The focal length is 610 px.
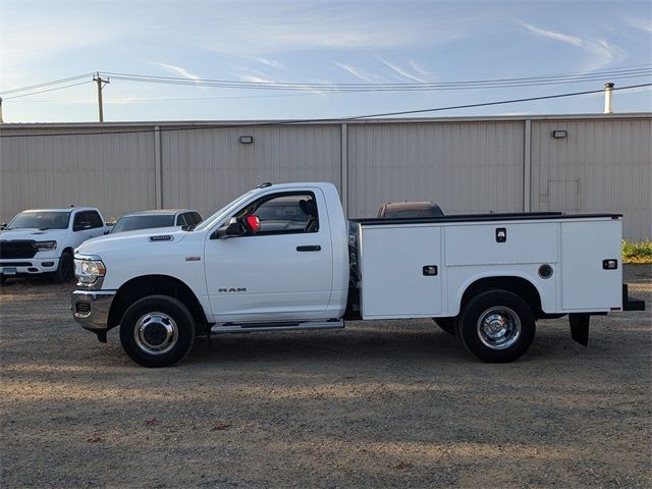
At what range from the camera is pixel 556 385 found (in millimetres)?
6234

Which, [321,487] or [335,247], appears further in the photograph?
[335,247]

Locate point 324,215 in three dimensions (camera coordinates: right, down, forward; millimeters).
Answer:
(-18, -340, 7164)

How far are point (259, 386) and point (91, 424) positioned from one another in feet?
5.55

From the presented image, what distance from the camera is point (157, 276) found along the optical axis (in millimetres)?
7055

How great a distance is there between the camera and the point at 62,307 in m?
11.7

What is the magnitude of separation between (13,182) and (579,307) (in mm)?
19975

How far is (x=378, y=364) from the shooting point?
7.19 m

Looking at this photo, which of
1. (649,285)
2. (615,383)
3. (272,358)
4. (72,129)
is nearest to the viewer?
(615,383)

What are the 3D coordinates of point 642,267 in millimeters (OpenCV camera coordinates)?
(9063, 657, 17547)

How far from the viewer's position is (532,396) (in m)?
5.85

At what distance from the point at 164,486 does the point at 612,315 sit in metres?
8.43

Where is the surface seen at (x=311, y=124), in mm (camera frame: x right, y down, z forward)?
(-493, -3995, 20438)

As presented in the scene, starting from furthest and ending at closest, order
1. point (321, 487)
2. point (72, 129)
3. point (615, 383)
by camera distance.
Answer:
point (72, 129) > point (615, 383) > point (321, 487)

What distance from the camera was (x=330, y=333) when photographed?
9.08 metres

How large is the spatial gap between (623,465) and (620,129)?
1863cm

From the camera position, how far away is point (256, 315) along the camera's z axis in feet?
23.3

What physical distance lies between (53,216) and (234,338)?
9619 millimetres

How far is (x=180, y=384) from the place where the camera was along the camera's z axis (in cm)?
638

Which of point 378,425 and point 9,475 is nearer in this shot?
point 9,475

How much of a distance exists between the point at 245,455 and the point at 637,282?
12896 mm

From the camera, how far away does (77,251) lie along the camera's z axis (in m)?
7.32

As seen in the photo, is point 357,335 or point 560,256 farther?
point 357,335
